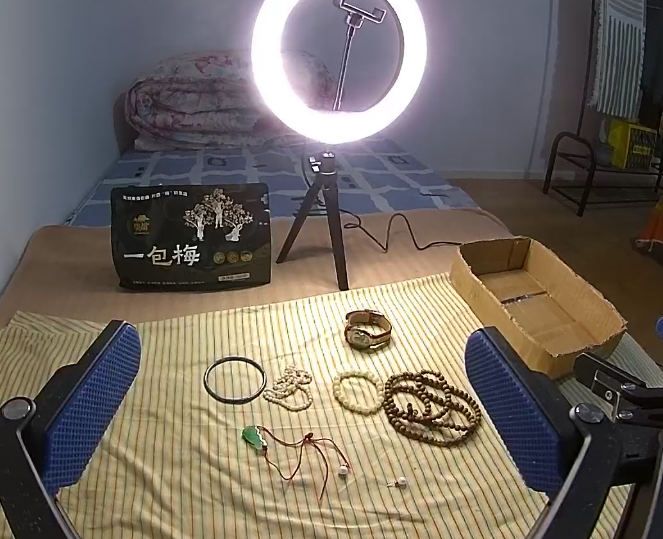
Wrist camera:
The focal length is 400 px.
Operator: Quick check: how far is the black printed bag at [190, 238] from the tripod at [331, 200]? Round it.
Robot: 21 cm.
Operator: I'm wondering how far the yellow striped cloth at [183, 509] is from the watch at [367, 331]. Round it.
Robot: 32 cm.
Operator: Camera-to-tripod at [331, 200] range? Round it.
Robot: 57 cm.
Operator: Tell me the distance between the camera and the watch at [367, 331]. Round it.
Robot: 52 cm.
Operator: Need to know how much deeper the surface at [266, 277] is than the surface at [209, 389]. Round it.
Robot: 18 cm.
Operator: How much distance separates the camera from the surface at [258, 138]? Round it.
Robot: 127 cm.
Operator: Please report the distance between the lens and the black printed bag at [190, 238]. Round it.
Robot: 54 cm.
